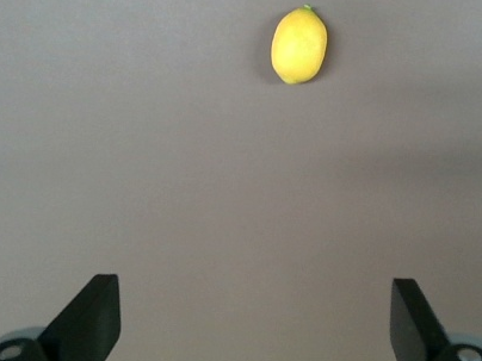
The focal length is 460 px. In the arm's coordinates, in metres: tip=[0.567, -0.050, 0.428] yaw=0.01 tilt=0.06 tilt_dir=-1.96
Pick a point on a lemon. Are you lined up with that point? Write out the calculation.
Lemon: at (298, 47)
Where the gripper would land: (285, 127)
Gap right in the image ≈ 0.018 m
Gap up in the image ≈ 0.099 m
Image right, in the arm's axes = (cos(yaw), sin(yaw)) = (cos(0.01), sin(0.01)) = (1.000, 0.010)
Image up, in the arm's axes = (-sin(yaw), cos(yaw)) = (-0.010, 1.000)
Move = gap right × image right + gap up × image up = 0.018 × (1.000, 0.010) + 0.099 × (-0.010, 1.000) = (0.017, 0.099) m
Target = tip + move = (0.567, -0.050) + (0.017, 0.099) = (0.584, 0.049) m
Length of the move = √(0.017² + 0.099²) = 0.100 m
Lined up (within 0.02 m)? 0.100 ≥ 0.02, so no
